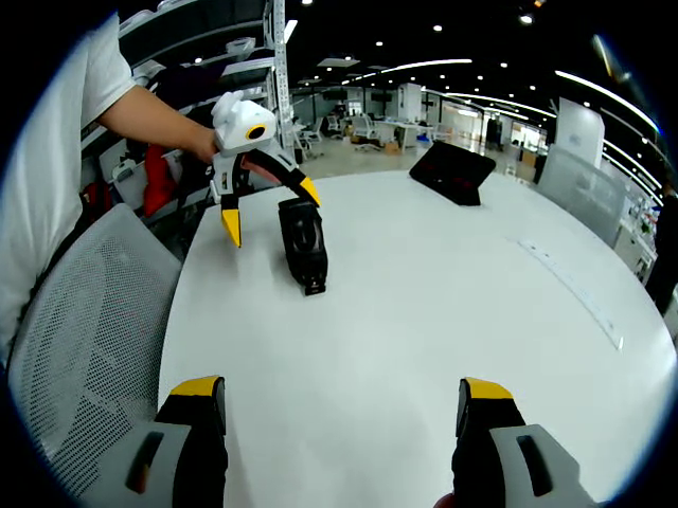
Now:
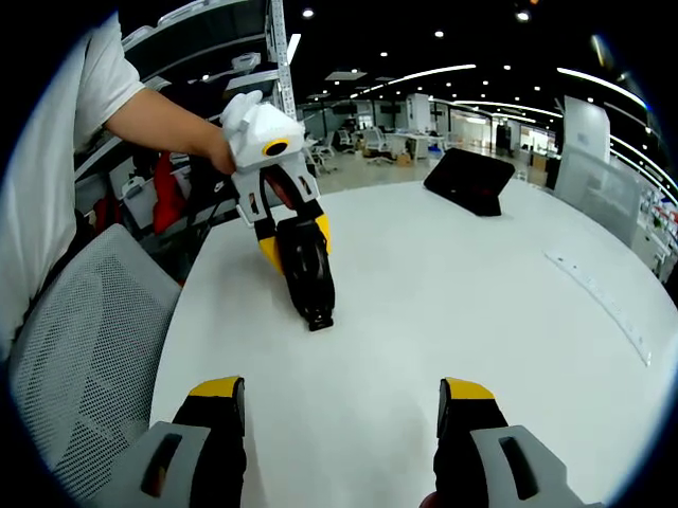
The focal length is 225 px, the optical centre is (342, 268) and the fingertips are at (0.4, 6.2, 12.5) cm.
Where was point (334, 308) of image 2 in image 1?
[327, 277]
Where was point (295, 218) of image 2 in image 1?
[297, 201]
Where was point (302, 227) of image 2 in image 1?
[304, 208]
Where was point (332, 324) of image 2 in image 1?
[325, 290]
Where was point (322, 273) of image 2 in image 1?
[318, 246]
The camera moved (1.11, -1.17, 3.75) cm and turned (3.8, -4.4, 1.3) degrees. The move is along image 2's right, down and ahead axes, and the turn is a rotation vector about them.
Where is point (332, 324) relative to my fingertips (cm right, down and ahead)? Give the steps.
Same point in image 1: (325, 290)
Lens distortion: small
Without the rotation = (325, 290) rotated by (-3.8, 4.4, -1.3) degrees = (343, 305)
Parallax in y = 305 - 324 = -19 px
Pixels from centre = 305 - 268 = 37 px
Depth = (focal length * move down - pixels from centre * move ahead) / parallax = (225 * (-1.17) - 37 * 3.75) / (-19) = (-263.25 - 138.75) / (-19) = -402 / (-19) = 21.2 cm
Right of the camera = (x - centre x) * depth / focal length = (332 - 342) * 21.2 / 225 = -0.9 cm
Down from the camera = (y - centre y) * depth / focal length = (324 - 268) * 21.2 / 225 = 5.3 cm
Offset = (right, down, depth) - fingertips = (-0.9, 5.3, 21.2) - (0.4, 6.2, 12.5) = (-1.3, -0.9, 8.7) cm
Is that point where the fingertips would close? no
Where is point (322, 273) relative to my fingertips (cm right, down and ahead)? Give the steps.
Same point in image 1: (318, 246)
Lens distortion: small
Without the rotation = (318, 246) rotated by (-3.8, 4.4, -1.3) degrees = (335, 261)
Parallax in x = 335 - 322 = 13 px
Pixels from centre = 335 - 342 = -7 px
Depth = (focal length * move right - pixels from centre * move ahead) / parallax = (225 * 1.11 - (-7) * 3.75) / 13 = (249.75 - (-26.25)) / 13 = 276 / 13 = 21.2 cm
Right of the camera = (x - centre x) * depth / focal length = (322 - 342) * 21.2 / 225 = -1.9 cm
Down from the camera = (y - centre y) * depth / focal length = (273 - 268) * 21.2 / 225 = 0.5 cm
Offset = (right, down, depth) - fingertips = (-1.9, 0.5, 21.2) - (0.4, 6.2, 12.5) = (-2.3, -5.7, 8.7) cm
Is that point where the fingertips would close? no
